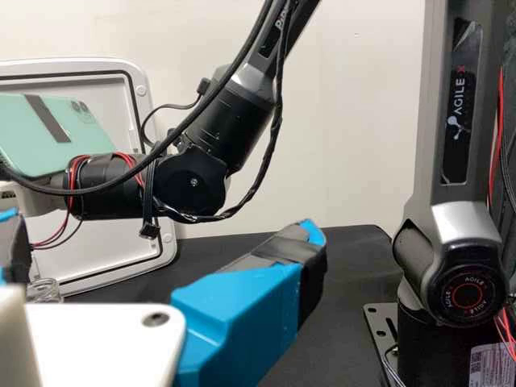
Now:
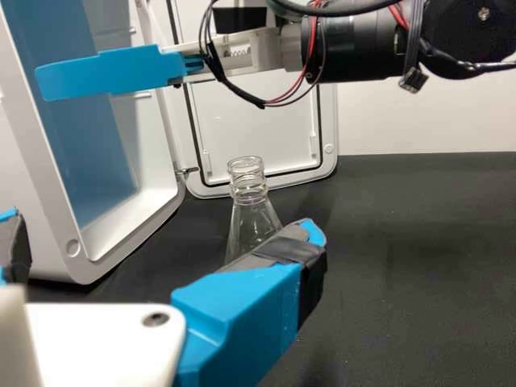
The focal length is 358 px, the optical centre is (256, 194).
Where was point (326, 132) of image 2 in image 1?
[163, 223]
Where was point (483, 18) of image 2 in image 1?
[194, 185]
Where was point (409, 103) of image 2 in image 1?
[238, 192]
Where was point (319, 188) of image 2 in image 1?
[159, 277]
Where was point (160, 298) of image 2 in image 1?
out of view
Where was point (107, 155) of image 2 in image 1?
out of view
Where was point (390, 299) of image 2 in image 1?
out of view
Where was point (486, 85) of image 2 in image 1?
[293, 177]
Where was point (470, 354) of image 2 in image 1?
out of view
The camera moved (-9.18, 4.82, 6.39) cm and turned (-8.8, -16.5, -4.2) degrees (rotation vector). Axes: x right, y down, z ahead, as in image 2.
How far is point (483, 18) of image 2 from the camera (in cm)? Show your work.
Same point in image 1: (194, 185)
Lens distortion: small
Without the rotation = (194, 185) rotated by (8.8, 16.5, 4.2) degrees = (301, 129)
Shift in x = 301 − 483 = -182 px
Pixels from centre = 301 − 256 = 45 px
Depth = (focal length × move right − pixels from centre × move ahead) / shift = (358 × (-9.18) − 45 × 6.39) / (-182) = (-3286.44 − 287.55) / (-182) = -3573.99 / (-182) = 19.6 cm
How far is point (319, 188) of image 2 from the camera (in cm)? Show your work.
Same point in image 1: (159, 277)
Lens distortion: small
Without the rotation = (159, 277) rotated by (8.8, 16.5, 4.2) degrees = (262, 215)
Shift in x = 262 − 319 = -57 px
Pixels from centre = 262 − 256 = 6 px
Depth = (focal length × move right − pixels from centre × move ahead) / shift = (358 × (-9.18) − 6 × 6.39) / (-57) = (-3286.44 − 38.34) / (-57) = -3324.78 / (-57) = 58.3 cm
